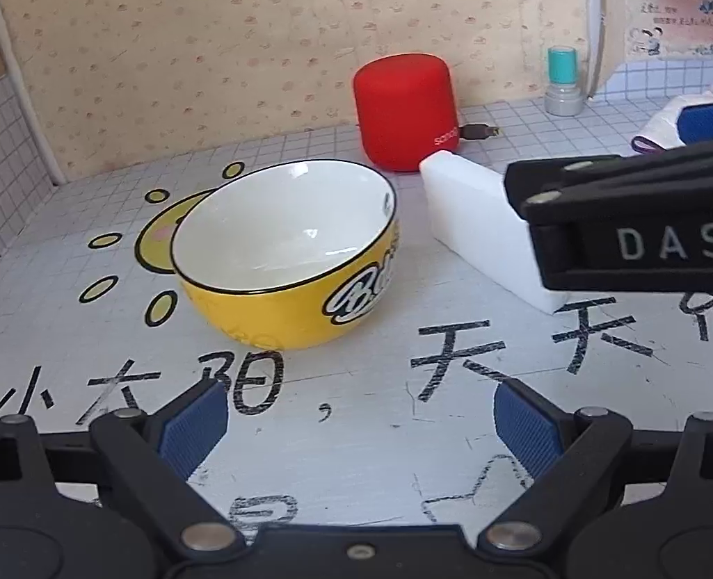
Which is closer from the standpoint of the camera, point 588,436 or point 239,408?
point 588,436

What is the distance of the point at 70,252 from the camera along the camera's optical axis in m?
0.39

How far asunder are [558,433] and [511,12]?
446mm

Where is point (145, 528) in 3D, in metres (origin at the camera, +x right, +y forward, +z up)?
(-0.031, 0.067, -0.036)

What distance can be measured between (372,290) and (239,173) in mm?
266

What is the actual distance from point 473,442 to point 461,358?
4.8 cm

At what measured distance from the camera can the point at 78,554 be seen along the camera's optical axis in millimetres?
53

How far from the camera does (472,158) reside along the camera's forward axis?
39.8cm

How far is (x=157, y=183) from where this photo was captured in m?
0.46

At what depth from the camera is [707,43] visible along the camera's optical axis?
0.40m

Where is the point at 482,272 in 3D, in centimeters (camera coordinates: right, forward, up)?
(7.1, 28.8, 0.9)

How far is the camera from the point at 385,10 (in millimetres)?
418

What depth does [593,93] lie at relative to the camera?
450mm

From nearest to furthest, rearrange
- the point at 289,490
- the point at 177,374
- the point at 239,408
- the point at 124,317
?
the point at 289,490
the point at 239,408
the point at 177,374
the point at 124,317

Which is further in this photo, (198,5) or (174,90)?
(174,90)

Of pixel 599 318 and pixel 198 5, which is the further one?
pixel 198 5

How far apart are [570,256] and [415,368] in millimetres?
160

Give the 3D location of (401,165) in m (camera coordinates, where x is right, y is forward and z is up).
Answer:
(0.034, 0.387, 0.094)

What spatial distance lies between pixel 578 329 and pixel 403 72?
8.90 inches

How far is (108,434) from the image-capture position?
3.38 inches

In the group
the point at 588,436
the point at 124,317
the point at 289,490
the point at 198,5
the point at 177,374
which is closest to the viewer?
the point at 588,436

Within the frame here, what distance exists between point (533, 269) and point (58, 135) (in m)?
0.50

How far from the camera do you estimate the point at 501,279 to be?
0.27 metres
